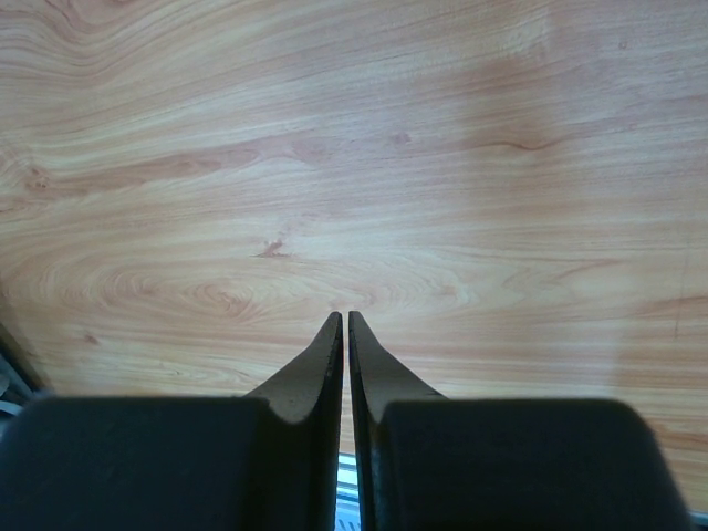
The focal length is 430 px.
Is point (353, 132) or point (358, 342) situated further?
point (353, 132)

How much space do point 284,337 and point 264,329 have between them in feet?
0.054

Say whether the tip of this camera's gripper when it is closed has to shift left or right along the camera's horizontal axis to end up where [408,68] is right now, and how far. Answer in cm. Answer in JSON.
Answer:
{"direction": "right", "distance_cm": 2.7}

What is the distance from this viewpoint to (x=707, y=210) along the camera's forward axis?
177mm

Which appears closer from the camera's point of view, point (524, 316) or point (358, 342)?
point (358, 342)

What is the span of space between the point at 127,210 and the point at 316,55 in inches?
7.16

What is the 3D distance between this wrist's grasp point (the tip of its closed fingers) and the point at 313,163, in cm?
11.0

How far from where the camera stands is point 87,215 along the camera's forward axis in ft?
1.037

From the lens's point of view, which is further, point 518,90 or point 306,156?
point 306,156

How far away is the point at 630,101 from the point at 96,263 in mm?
368

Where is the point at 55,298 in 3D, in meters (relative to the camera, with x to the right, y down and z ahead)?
(-0.274, 0.032, 0.395)

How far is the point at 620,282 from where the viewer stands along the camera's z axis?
0.206 meters

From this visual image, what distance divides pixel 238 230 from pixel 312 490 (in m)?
0.229

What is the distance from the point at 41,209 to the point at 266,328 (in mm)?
202

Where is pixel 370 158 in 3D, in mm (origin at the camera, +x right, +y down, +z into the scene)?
(11, -53, 216)

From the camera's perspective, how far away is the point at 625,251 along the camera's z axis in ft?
0.648

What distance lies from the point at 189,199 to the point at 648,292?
0.261 m

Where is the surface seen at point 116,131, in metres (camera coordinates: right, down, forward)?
(-0.144, -0.082, 0.263)

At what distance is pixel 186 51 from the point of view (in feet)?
0.717

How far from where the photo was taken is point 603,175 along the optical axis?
0.184 meters

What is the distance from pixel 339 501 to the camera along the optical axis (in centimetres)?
39.9

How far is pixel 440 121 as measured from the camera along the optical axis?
195mm

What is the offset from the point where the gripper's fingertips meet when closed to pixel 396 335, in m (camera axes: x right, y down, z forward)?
(0.031, 0.026, 0.126)

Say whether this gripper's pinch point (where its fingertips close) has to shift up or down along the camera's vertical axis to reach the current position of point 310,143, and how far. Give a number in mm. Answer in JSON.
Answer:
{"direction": "up", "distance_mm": 83}

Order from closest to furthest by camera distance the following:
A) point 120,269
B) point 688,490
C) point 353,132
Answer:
point 353,132 → point 688,490 → point 120,269

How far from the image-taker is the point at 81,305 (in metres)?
0.387

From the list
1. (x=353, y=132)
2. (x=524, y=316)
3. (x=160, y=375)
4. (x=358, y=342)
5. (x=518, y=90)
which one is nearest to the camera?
(x=358, y=342)
